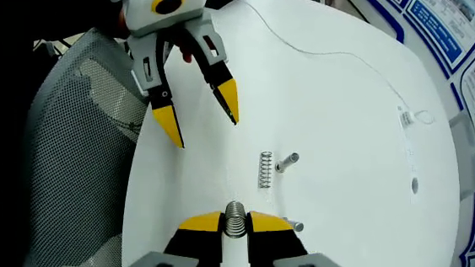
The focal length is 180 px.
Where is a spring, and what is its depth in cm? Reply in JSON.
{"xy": [265, 158], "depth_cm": 25.4}
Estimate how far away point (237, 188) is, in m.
0.236
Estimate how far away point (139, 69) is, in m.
0.150
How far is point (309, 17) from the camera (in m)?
0.448
